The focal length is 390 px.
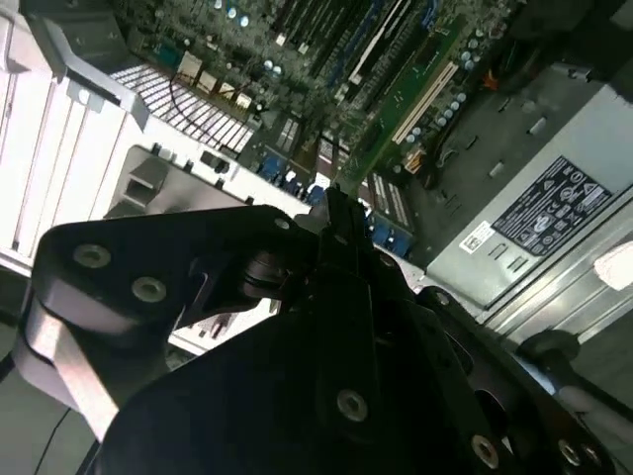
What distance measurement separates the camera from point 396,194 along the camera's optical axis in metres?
0.391

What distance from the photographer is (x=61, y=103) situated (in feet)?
1.380

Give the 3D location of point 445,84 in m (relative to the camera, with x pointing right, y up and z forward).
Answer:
(0.123, 0.141, 0.367)

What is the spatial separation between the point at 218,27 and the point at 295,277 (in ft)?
1.062

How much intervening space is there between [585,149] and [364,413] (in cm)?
25.9

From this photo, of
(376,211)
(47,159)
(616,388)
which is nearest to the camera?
(376,211)

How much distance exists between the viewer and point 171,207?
1.549ft

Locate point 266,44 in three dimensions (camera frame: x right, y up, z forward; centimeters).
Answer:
(-4.5, 17.6, 36.1)

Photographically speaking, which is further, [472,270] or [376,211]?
[376,211]

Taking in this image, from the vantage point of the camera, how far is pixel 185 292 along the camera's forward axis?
7.8 cm

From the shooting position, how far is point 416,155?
0.380m

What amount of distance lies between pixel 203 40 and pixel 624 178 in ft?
1.168

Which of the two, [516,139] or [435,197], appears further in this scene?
[435,197]

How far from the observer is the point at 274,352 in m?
0.076

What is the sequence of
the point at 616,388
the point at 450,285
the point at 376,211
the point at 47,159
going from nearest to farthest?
the point at 450,285
the point at 376,211
the point at 47,159
the point at 616,388

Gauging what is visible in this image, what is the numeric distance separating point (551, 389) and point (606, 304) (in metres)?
0.135

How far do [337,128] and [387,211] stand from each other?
0.111 m

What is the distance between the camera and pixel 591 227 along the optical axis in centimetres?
27.1

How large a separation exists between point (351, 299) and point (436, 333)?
22 millimetres

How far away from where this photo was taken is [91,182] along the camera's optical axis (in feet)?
1.537

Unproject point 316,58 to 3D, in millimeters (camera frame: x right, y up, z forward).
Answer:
(1, 164, 364)

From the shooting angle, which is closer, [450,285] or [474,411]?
[474,411]

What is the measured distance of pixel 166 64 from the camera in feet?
1.176
